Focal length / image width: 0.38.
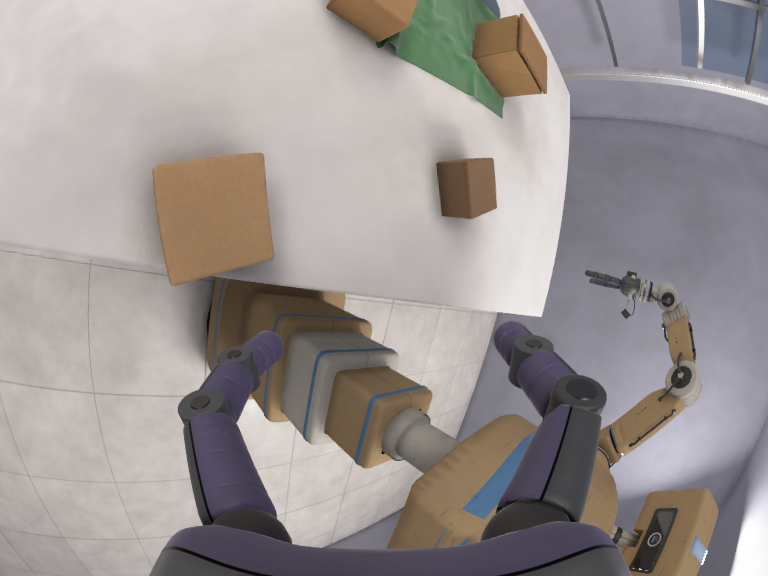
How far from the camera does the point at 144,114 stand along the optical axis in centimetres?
16.2

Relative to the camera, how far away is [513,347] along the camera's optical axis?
0.359ft

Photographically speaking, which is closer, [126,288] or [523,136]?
[523,136]

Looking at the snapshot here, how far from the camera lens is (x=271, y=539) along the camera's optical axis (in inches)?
1.42

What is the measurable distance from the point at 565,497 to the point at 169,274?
0.786 ft

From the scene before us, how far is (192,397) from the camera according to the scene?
0.080 meters

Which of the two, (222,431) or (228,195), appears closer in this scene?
(222,431)

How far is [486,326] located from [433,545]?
2.565 metres

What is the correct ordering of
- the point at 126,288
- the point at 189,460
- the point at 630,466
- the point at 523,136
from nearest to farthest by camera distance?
the point at 189,460
the point at 523,136
the point at 126,288
the point at 630,466

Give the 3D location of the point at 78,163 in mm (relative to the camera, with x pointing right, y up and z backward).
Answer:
(-255, 104, -132)

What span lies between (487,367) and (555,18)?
3.158 meters

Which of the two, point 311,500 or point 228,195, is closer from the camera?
point 228,195

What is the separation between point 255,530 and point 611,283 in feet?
2.737

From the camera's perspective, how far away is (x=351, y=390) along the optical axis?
60.2 cm

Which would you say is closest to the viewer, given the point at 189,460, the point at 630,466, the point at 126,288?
the point at 189,460

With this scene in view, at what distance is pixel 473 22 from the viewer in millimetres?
412

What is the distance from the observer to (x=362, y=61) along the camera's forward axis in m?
0.294

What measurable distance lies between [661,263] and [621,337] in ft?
2.415

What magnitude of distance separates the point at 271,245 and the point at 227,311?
0.775m

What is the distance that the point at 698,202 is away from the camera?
138.6 cm

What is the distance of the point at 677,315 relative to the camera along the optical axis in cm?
47.7

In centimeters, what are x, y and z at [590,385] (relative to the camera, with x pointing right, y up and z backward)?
(6.6, -3.1, -7.4)

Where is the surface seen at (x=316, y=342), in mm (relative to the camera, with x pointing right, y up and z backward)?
(-166, -134, -701)
